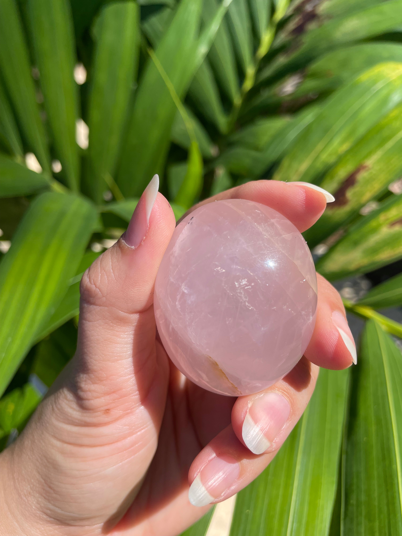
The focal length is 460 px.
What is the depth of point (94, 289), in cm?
13.8
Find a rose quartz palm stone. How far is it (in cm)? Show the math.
Pixel: (236, 297)
Edge pixels: (232, 394), (239, 199)
Size in the image = sqrt((239 - 232)^2 + (394 - 199)^2) = 195 px
Real size: about 5.8 cm
Distance from the camera = focal length * real size / size in the image = 460 * 5.8 / 195 = 13.7 cm
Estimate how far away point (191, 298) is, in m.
0.13
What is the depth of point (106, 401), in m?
0.16
